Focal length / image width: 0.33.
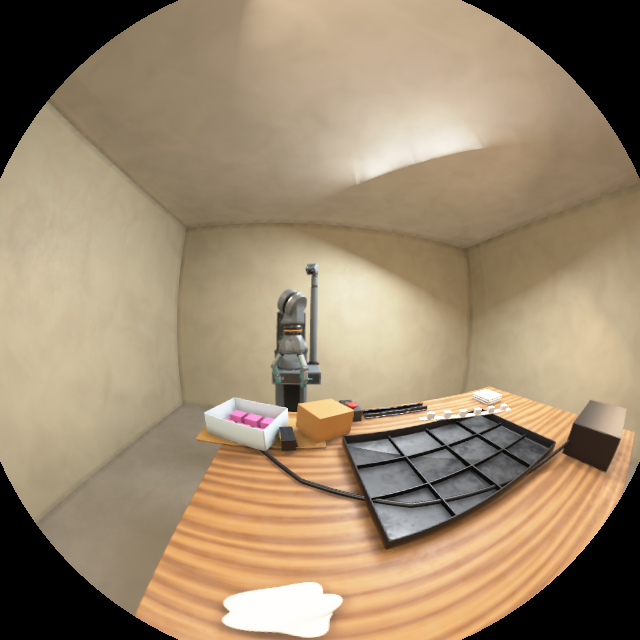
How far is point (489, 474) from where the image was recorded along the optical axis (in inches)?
14.71

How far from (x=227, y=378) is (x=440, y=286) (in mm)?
3266

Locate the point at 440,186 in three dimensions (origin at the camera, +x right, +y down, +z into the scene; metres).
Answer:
(1.122, -1.243, 1.462)

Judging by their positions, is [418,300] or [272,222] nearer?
[272,222]

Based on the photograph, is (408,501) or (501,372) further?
(501,372)

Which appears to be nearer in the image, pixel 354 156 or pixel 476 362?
pixel 354 156

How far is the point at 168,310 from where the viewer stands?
2157 mm

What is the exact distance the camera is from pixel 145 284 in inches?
65.23

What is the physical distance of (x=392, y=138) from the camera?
3.326 ft

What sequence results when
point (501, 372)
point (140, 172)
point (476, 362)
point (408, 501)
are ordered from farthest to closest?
point (476, 362) > point (501, 372) > point (140, 172) > point (408, 501)

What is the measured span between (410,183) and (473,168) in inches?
24.38

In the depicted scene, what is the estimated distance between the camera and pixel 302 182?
5.425 feet

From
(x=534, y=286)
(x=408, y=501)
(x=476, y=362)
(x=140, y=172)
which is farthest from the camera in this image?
(x=476, y=362)

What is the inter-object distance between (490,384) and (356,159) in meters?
3.280

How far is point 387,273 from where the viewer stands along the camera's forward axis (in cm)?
268.7

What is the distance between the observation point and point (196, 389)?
2.406 m

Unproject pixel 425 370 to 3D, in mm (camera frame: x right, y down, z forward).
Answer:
(1542, 738, 2759)

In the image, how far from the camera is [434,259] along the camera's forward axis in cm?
277.8

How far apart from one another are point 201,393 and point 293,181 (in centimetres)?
274.7

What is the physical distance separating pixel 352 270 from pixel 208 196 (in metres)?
1.936

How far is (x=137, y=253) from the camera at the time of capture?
1456 millimetres

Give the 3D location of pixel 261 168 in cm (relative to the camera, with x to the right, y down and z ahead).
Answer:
(-49.1, -127.3, 140.6)

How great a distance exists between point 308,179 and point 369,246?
52.47 inches
